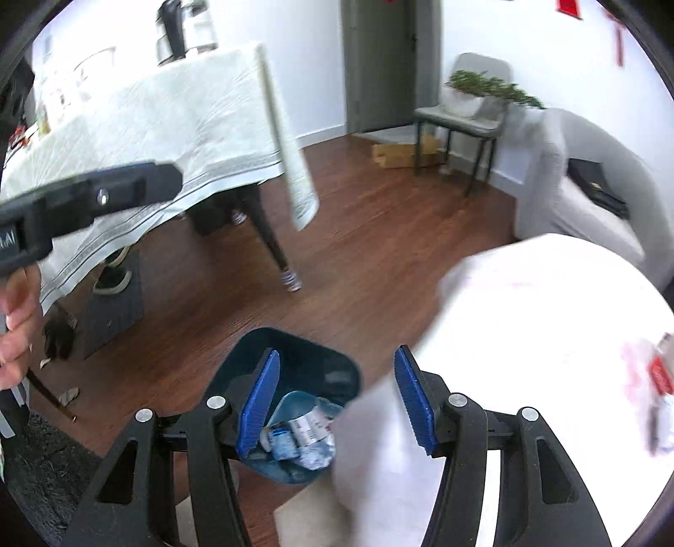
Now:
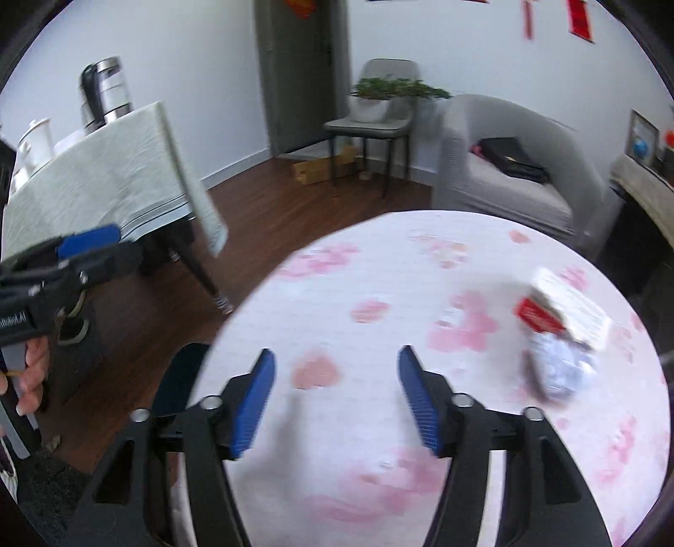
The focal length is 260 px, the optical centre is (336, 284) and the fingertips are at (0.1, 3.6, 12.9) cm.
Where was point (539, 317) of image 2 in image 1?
[662, 377]
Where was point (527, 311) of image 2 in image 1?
[655, 369]
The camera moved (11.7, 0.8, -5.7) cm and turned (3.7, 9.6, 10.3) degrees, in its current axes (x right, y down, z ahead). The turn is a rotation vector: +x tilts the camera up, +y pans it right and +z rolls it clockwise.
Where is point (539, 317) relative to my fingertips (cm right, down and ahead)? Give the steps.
Match in image 1: (662, 377)
Lens distortion: too large to triangulate
Depth ≈ 16.5 cm
Right of the camera ≈ 16.8 cm
Down from the camera ≈ 2.8 cm
Offset = (right, down, depth) - fingertips = (16.8, 2.8, 16.5) - (0.1, 3.6, 12.9) = (16.7, -0.8, 3.6) cm
Is that point where the fingertips would close? no
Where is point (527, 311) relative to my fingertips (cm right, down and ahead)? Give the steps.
Match in image 1: (655, 369)
Lens distortion: too large to triangulate
Depth ≈ 17.4 cm
Right of the camera ≈ 16.1 cm
Down from the camera ≈ 2.3 cm
Offset = (right, down, depth) - fingertips = (16.1, 2.3, 17.4) - (0.1, 3.6, 12.9) = (16.0, -1.3, 4.5) cm
Is that point where the fingertips would close? no
